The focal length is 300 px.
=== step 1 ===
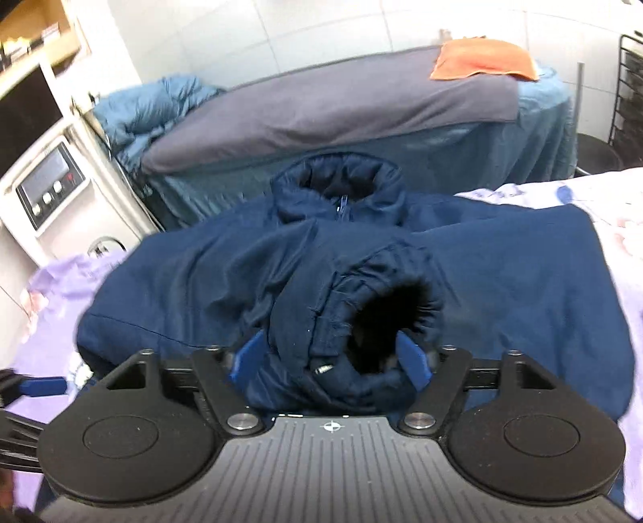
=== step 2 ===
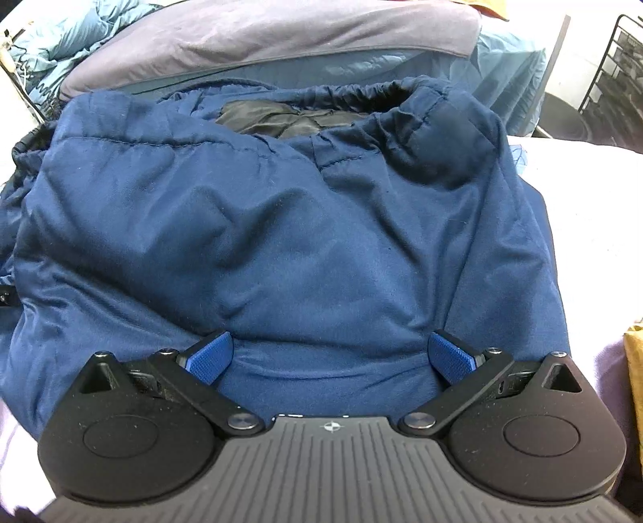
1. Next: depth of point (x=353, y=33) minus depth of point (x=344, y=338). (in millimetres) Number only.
260
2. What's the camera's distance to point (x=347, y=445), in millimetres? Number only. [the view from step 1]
52
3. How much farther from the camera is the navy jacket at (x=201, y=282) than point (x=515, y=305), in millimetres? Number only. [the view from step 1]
71
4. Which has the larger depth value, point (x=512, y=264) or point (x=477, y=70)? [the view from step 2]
point (x=477, y=70)
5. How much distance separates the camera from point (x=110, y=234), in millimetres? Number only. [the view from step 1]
707
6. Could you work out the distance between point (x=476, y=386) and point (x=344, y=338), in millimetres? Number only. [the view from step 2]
56
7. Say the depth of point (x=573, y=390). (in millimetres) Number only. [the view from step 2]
64
